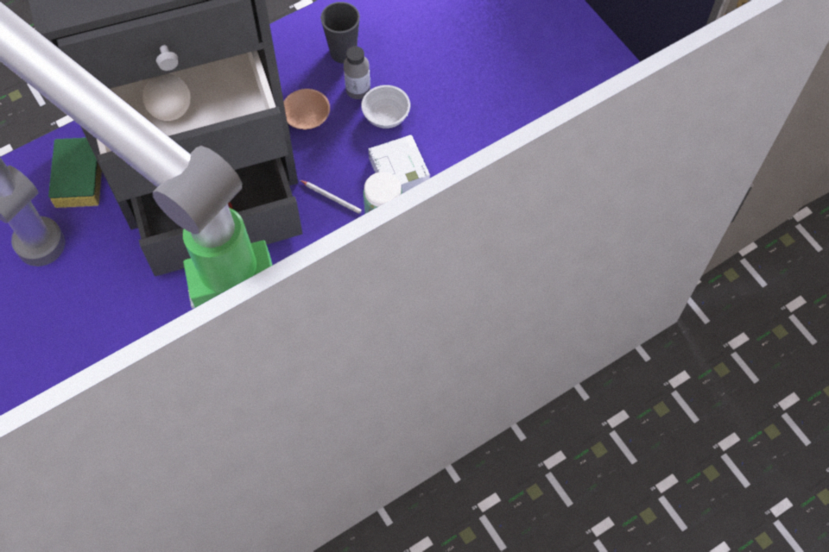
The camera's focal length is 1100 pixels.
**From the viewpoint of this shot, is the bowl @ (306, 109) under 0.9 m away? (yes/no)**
no

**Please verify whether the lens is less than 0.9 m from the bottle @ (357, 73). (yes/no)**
no

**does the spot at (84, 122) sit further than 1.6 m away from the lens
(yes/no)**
no

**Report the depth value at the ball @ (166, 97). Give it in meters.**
1.54 m

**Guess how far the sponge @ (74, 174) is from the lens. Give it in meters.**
1.82 m

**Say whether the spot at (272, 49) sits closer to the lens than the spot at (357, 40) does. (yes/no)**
yes

